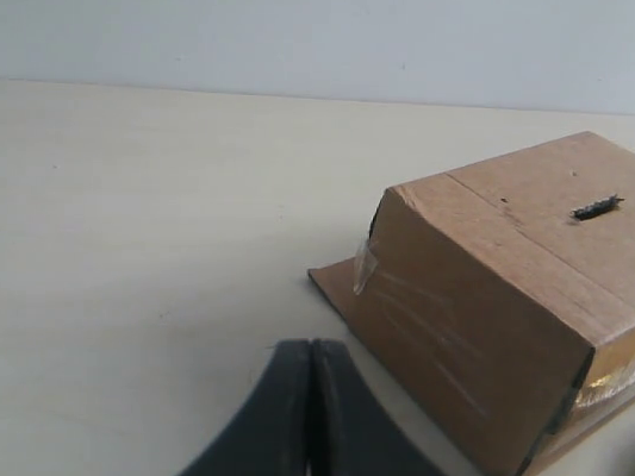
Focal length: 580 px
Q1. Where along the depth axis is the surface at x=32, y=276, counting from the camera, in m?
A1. Somewhere near 0.390 m.

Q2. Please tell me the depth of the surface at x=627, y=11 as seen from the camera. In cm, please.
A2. Close to 66.7 cm.

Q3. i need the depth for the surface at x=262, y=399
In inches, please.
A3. 3.6 in or so.

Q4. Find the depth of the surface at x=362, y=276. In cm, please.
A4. Depth: 35.7 cm.

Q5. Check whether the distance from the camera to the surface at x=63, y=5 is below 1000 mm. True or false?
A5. True.

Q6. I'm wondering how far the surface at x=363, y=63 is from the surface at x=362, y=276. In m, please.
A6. Approximately 0.381 m.

